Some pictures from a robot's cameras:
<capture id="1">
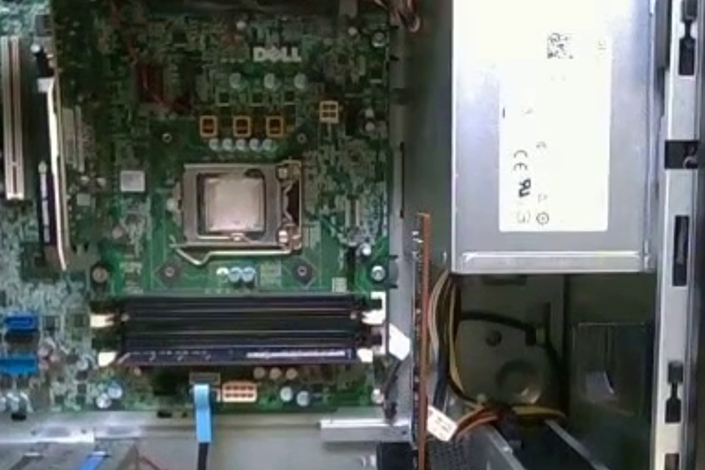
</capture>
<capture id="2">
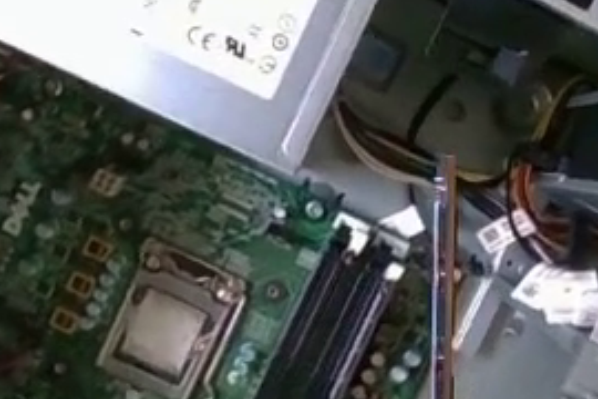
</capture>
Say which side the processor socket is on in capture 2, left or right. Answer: Left.
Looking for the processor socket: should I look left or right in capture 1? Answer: Left.
